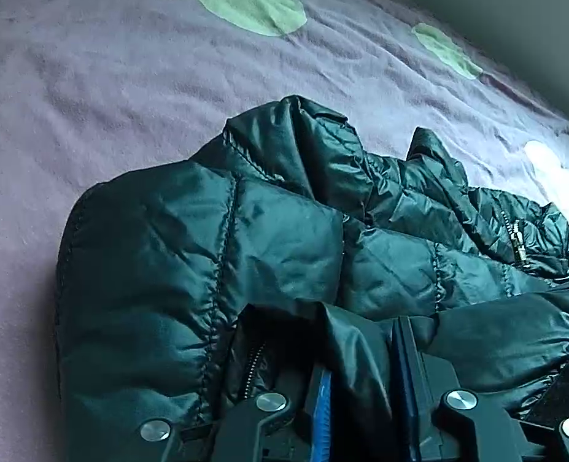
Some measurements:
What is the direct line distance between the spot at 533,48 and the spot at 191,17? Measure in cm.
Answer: About 57.2cm.
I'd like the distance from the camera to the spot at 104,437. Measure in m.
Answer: About 0.088m.
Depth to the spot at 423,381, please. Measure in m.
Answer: About 0.082m.
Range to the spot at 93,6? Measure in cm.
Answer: About 22.8cm.
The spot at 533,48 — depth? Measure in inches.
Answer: About 19.6in.
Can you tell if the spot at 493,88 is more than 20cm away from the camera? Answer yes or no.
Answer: Yes.
